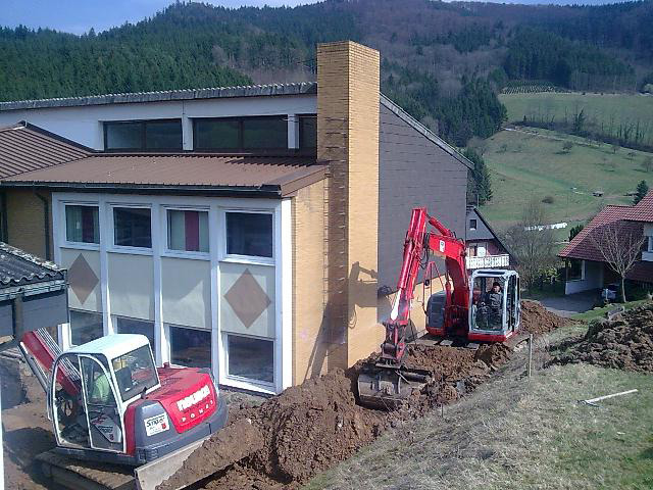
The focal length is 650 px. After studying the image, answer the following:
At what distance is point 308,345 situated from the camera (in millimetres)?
15992

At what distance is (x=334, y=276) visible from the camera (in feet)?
54.3

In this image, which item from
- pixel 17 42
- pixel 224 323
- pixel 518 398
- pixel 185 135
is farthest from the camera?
pixel 17 42

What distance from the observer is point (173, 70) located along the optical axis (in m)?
53.2

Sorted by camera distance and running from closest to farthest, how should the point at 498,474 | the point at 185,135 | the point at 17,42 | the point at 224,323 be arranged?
the point at 498,474
the point at 224,323
the point at 185,135
the point at 17,42

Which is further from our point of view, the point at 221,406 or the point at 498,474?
the point at 221,406

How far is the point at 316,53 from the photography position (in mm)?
16531

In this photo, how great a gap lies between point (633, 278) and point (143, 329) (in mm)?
25821

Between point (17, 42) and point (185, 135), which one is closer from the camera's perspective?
point (185, 135)

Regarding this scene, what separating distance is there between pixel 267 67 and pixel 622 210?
118 feet

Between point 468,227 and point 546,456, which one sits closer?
point 546,456

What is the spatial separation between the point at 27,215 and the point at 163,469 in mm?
11416

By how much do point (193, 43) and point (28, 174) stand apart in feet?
183

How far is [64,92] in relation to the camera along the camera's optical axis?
50438 mm

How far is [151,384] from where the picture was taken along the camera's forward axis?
1174 cm

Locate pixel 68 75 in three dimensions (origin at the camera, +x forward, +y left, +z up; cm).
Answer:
(5347, 2116, 1395)

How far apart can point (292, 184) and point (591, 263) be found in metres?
27.4

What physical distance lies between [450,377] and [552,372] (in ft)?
9.57

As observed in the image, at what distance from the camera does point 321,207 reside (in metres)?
16.2

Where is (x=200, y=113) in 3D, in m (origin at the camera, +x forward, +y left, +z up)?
(18.64, 3.61, 3.75)

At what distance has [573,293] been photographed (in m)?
36.9

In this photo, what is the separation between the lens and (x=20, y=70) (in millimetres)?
53438

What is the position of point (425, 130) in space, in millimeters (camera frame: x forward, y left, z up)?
(20188, -3085, 3559)
